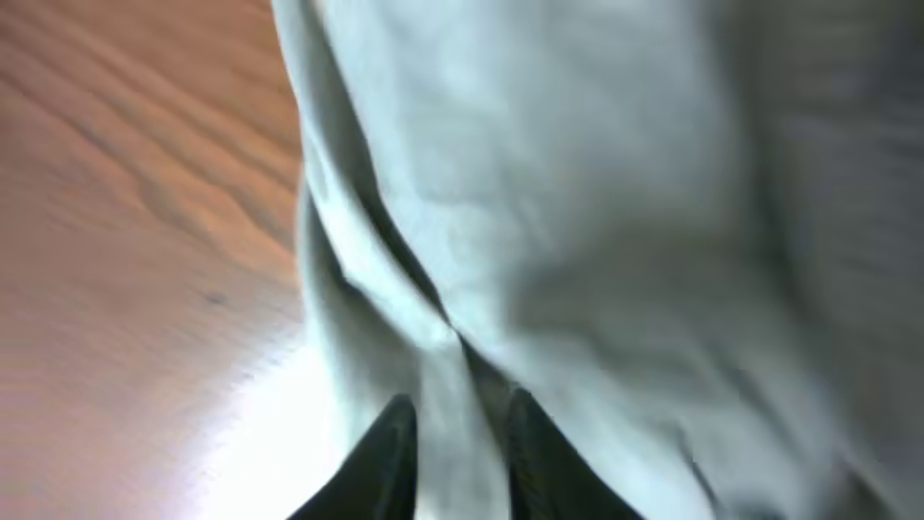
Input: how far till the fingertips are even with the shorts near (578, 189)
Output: 0.086 metres.
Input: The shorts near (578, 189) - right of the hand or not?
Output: Yes.
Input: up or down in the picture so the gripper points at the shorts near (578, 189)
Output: Up.
